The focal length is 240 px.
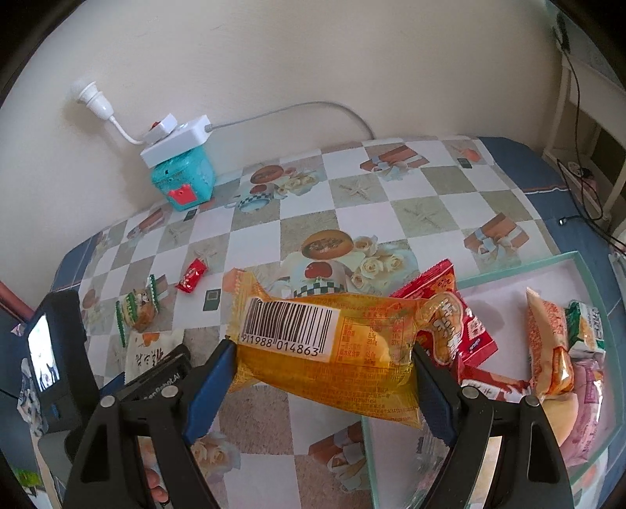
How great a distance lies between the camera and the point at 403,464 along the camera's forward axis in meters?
0.13

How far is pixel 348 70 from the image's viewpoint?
25.3 cm

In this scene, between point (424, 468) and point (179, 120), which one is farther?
point (179, 120)

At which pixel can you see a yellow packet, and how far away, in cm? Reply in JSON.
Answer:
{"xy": [324, 348], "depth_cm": 9.4}

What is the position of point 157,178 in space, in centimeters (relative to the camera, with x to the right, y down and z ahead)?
(-23.5, -14.3, 27.5)

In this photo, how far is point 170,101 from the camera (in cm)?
24.0

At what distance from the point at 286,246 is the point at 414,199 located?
0.541 ft

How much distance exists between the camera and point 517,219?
225 mm

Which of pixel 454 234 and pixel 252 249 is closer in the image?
pixel 454 234

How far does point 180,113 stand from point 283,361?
1.257 ft

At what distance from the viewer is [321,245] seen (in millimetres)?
253

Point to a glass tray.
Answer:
(502, 310)

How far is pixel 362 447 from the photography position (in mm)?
149

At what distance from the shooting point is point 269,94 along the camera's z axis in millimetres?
274

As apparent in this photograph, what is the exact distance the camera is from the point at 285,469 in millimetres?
146

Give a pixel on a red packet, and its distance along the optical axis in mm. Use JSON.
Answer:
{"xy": [465, 313], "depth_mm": 138}

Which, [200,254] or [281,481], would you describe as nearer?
[281,481]

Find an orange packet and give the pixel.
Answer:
[548,345]

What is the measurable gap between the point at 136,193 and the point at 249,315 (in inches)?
17.76

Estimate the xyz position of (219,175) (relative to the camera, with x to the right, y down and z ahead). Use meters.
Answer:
(-0.173, -0.177, 0.375)

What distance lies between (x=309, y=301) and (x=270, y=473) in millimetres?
158
